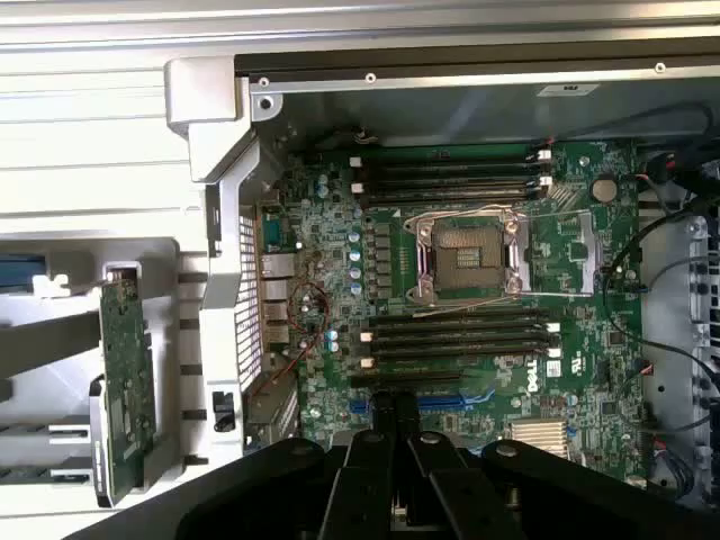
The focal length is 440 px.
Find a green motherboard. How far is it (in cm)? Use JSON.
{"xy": [353, 248], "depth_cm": 35.8}
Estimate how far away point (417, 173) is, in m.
0.35
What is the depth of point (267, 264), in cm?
32.8
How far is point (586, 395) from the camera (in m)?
0.36
